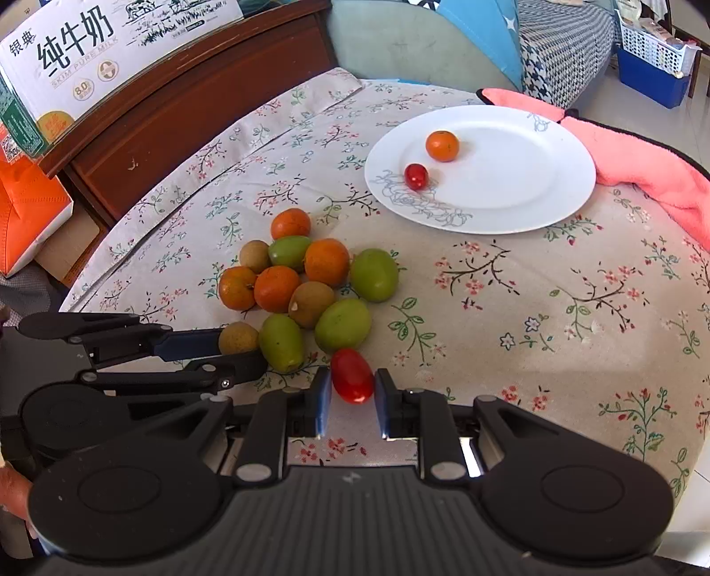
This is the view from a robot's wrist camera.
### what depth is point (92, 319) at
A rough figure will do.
16 cm

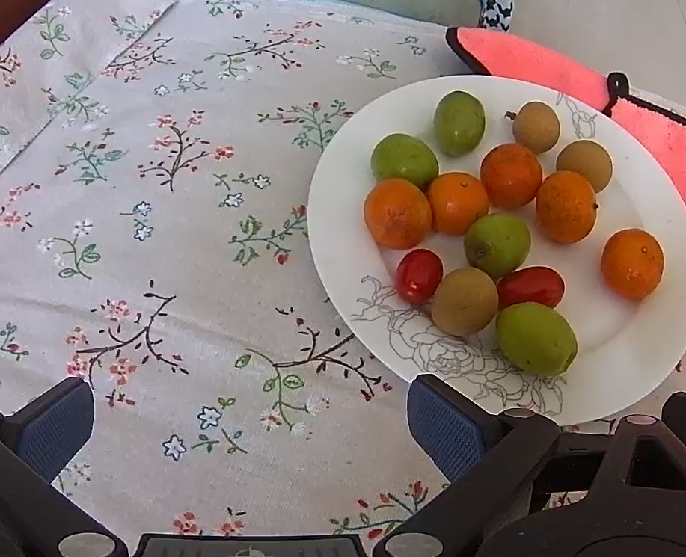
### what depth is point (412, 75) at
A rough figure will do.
34 cm

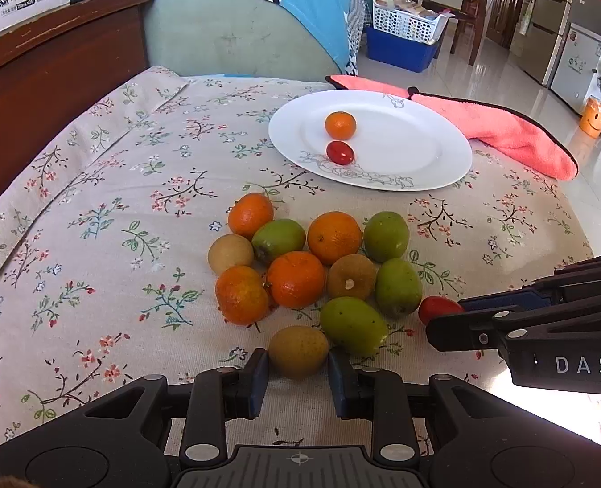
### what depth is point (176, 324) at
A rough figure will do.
18 cm

